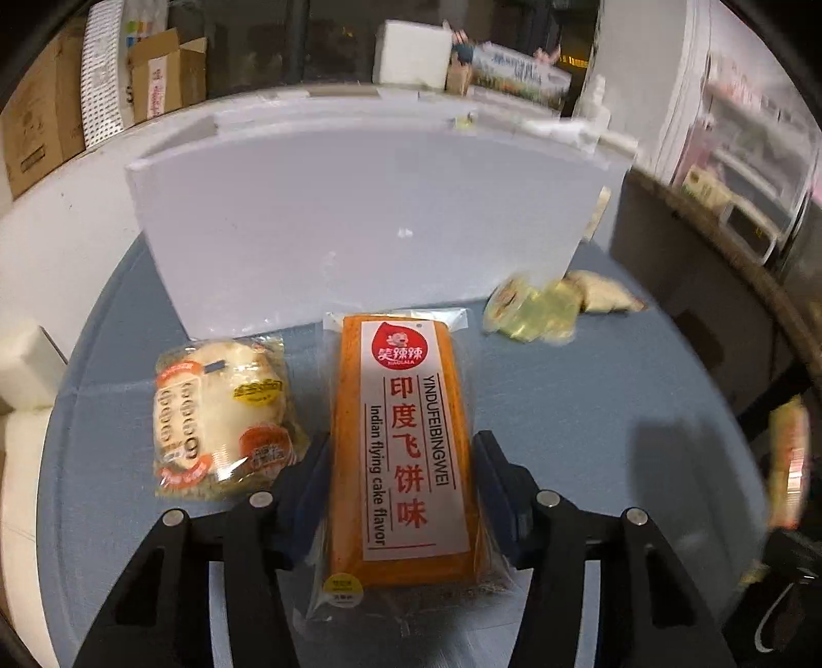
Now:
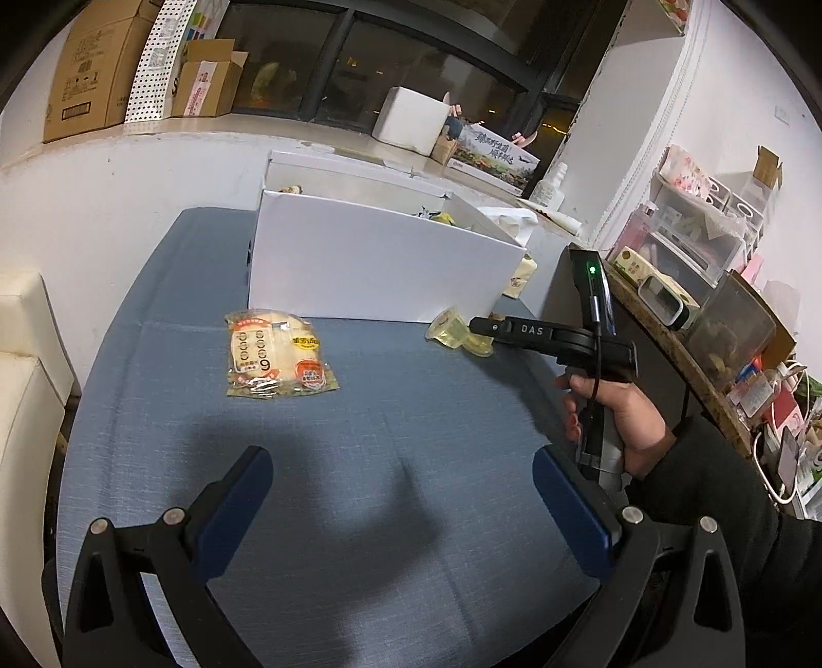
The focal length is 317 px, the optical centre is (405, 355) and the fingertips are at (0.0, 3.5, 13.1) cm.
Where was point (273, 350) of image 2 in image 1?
[205, 417]
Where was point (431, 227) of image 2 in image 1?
[463, 150]
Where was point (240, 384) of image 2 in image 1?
[166, 484]
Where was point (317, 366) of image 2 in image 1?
[277, 435]
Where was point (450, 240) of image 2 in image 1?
[497, 169]
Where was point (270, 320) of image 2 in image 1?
[203, 361]
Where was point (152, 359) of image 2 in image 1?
[81, 446]
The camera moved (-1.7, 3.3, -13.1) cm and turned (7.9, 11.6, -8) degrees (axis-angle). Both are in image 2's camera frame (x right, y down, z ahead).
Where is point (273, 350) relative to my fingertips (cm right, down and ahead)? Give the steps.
In image 1: (205, 417)
Lens distortion: too large to triangulate
Depth by eye ≈ 22.6 cm
Right of the camera ≈ -10.0 cm
Down from the camera ≈ -0.4 cm
From the fingertips = (right, down, depth) - fingertips = (-10.0, -0.4, 22.6) - (0.0, 3.5, 13.1) = (-10.0, -3.9, 9.5) cm
If I closed now, would that point be between the fingertips? no
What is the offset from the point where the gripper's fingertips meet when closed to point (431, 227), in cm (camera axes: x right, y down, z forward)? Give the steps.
In image 1: (463, 150)
Lens distortion: too large to triangulate
Depth by eye ≈ 26.8 cm
Right of the camera ≈ 2.4 cm
Down from the camera ≈ -11.5 cm
From the fingertips = (right, down, depth) - fingertips = (2.4, -11.5, 26.8) - (0.0, 3.5, 13.1) = (2.4, -15.0, 13.7) cm
If I closed now, would that point be between the fingertips? no
